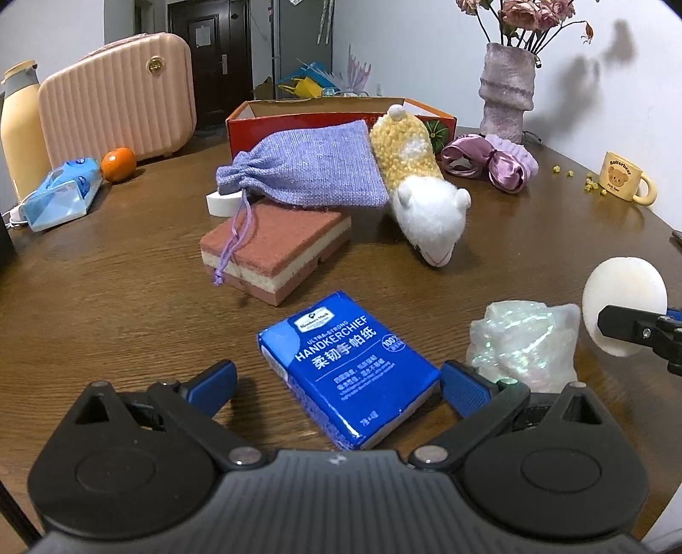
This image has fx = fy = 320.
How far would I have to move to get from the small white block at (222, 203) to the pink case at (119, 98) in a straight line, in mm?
approx. 363 millimeters
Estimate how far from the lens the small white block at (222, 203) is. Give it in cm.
approx. 28.7 centimeters
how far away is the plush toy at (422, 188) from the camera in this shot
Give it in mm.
approx. 211 millimeters
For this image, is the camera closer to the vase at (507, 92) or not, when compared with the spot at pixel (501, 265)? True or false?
false
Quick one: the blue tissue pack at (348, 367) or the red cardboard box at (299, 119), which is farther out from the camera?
the red cardboard box
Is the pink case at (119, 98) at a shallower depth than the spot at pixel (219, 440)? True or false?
false
